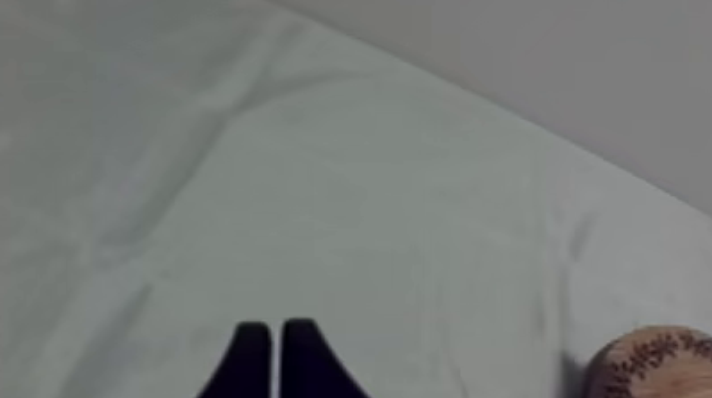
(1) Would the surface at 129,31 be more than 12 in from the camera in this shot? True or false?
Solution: True.
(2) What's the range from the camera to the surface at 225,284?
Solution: 15.1 in.
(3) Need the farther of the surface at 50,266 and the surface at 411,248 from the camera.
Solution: The surface at 411,248.
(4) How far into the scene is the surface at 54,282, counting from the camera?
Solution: 13.3 in.
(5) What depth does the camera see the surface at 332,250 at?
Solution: 17.3 in.
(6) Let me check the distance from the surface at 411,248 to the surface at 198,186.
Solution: 5.8 in.
